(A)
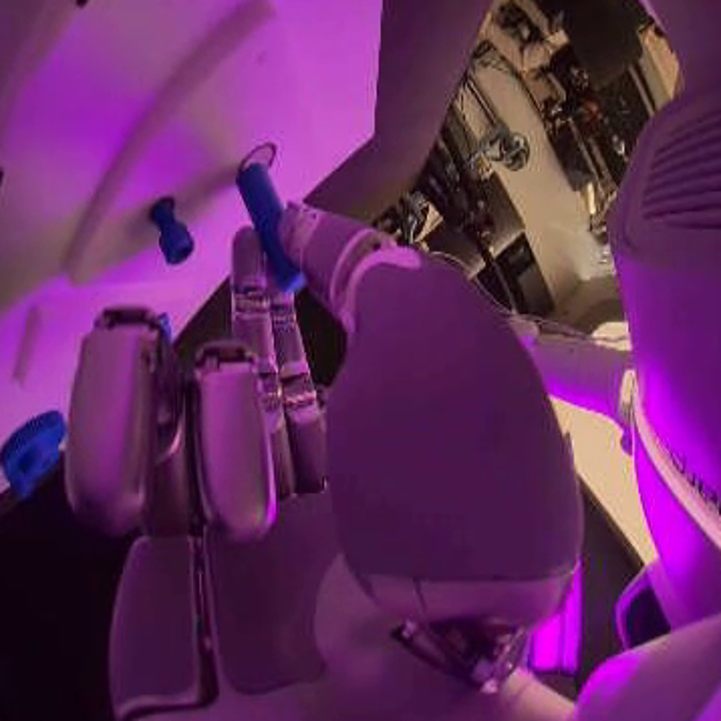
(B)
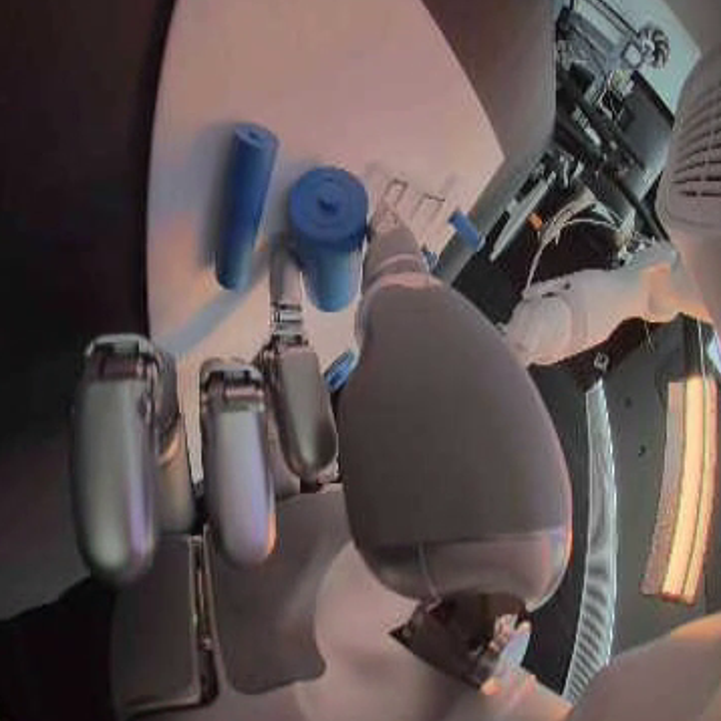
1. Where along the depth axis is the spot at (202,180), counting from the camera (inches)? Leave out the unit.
2.9
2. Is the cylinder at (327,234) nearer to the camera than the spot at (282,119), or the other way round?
spot at (282,119)
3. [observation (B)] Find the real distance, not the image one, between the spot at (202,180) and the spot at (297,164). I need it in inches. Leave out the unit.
1.6
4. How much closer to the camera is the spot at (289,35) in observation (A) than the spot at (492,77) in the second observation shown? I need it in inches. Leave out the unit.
3.2
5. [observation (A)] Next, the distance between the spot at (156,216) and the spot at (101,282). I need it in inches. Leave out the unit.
1.6
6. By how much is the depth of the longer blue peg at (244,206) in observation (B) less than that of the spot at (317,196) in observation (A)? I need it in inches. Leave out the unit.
6.1
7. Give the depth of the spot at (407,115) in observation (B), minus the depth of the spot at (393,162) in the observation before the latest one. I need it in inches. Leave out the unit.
-7.7
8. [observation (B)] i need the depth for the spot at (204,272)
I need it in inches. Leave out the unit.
4.0
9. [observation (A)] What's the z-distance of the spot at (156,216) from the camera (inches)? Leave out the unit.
3.3
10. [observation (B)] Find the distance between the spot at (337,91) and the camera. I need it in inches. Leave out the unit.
3.3
